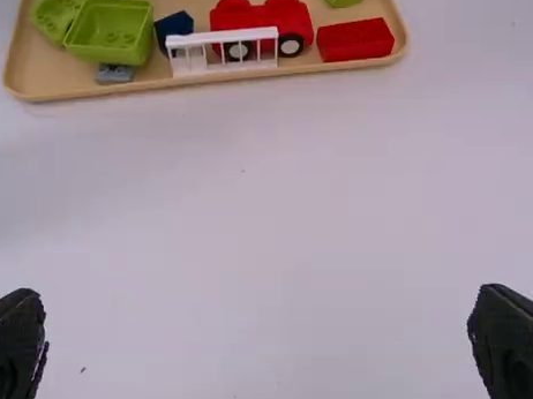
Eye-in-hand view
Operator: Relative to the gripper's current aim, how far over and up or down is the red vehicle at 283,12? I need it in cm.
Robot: right 2.2; up 0.2
